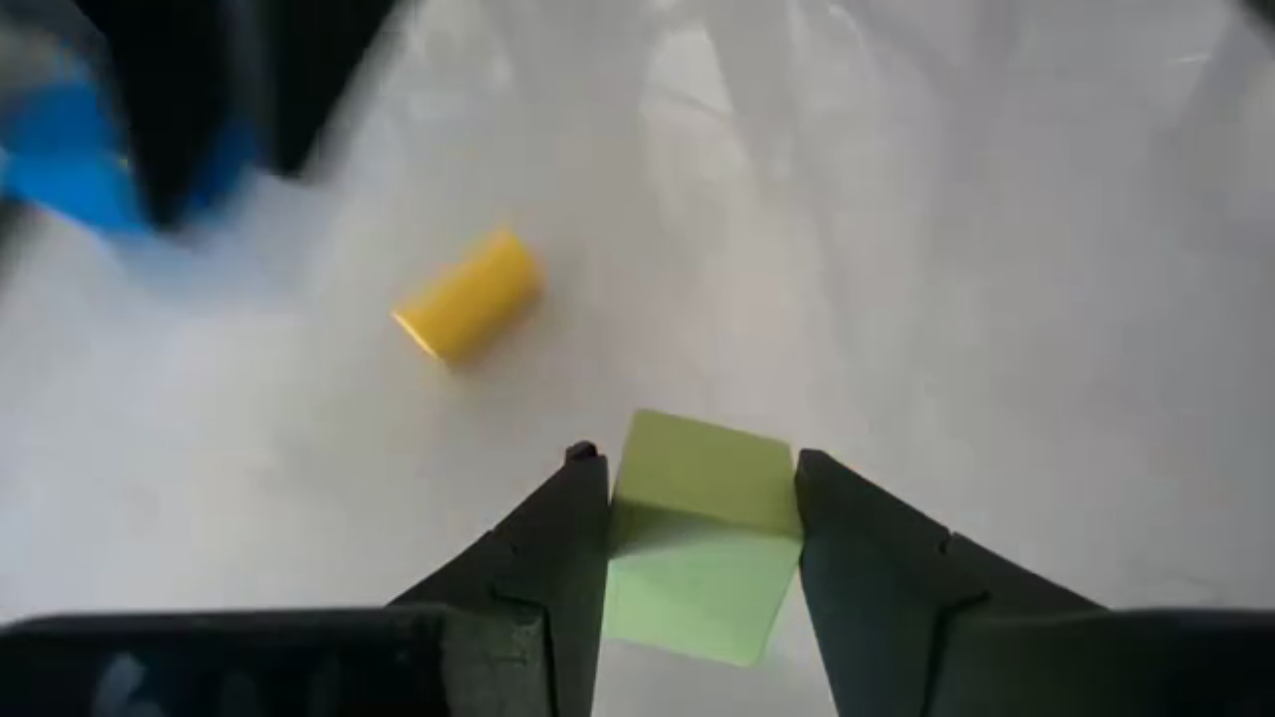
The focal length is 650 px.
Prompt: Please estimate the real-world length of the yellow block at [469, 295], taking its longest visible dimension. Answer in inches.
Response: 2.6 inches or so.

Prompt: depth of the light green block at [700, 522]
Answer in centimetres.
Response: The depth is 9.6 centimetres.

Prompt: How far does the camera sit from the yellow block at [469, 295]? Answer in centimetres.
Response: About 30.0 centimetres from the camera.

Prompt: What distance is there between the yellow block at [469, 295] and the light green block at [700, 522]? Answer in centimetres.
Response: Somewhere around 23.0 centimetres.

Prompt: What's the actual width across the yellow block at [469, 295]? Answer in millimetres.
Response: 36 millimetres or so.

